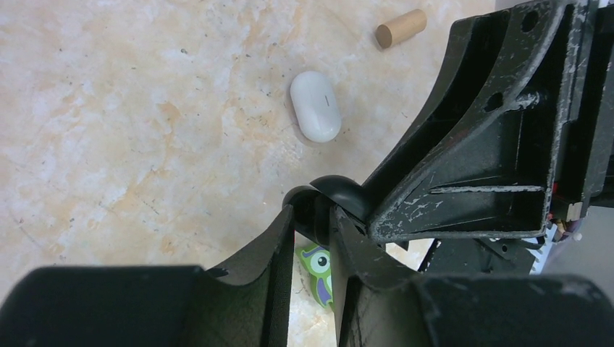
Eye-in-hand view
Input: Now find how far the point at <455, 69> is from the point at <19, 23>. [inches]
Output: 12.8 inches
Input: I'd like the distance from the camera to the point at <19, 23>. [inches]
Output: 9.7 inches
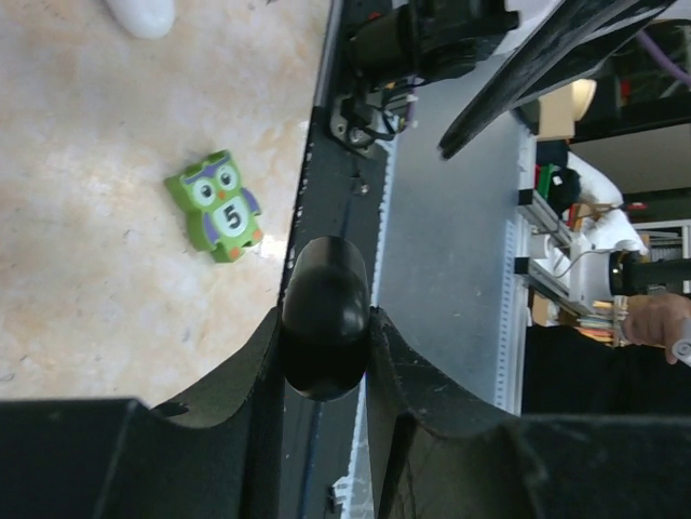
Input: Now find how far the point at <193, 159> is from the point at <572, 163>. [inches]
Output: 140.0 inches
Input: I'd like the distance from the camera to the point at <367, 158>. [inches]
Output: 18.7 inches
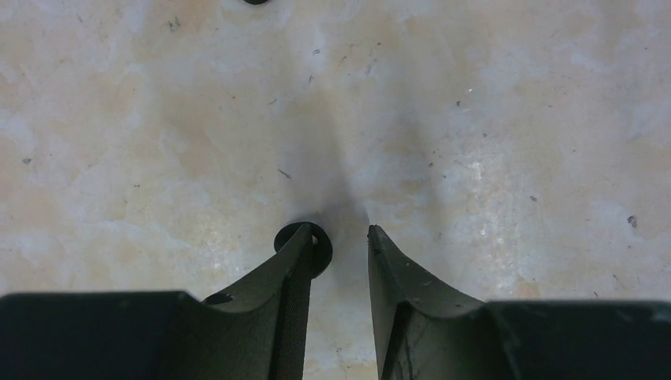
Input: Now find how far the point at <134, 93> is from the point at <551, 232>. [inches]
Output: 8.0 inches
Input: I'd like the distance from the camera to the point at <149, 231>. [inches]
Output: 6.6 inches
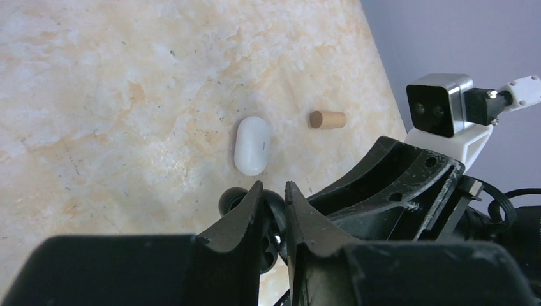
Input: Now find how far the point at <437, 212> is from the point at <35, 224>. [inches]
Output: 11.4 inches
Input: I'd like the distance from the camera to the point at <35, 224>. [inches]
Output: 8.1 inches
